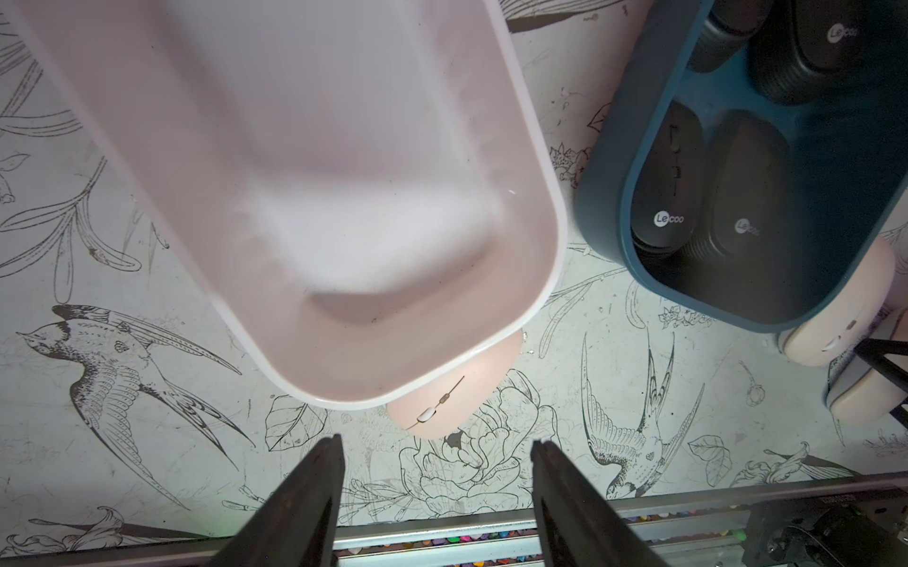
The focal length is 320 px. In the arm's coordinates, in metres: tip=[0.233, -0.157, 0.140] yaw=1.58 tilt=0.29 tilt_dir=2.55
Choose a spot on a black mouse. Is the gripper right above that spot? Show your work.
Black mouse: pixel (667, 199)
Spot straight below the gripper: (408, 310)
Gap right in the image: about 0.161 m
Gap up in the image: about 0.071 m
Image right, in the arm's axes = (cos(yaw), sin(yaw)) = (cos(1.58), sin(1.58)) = (-0.009, 1.000)
Image up, in the arm's axes = (-sin(yaw), cos(yaw)) = (-1.000, -0.009)
Move = gap right * image right + gap up * image up = 0.161 * (-0.009, 1.000) + 0.071 * (-1.000, -0.009) = (-0.072, 0.160) m
Goal = tip + move = (0.233, -0.157) + (-0.072, 0.160) = (0.161, 0.003) m
Length of the move = sqrt((-0.072)^2 + 0.160^2) = 0.175 m
Lined up (within 0.02 m)? 0.175 >= 0.02, so no
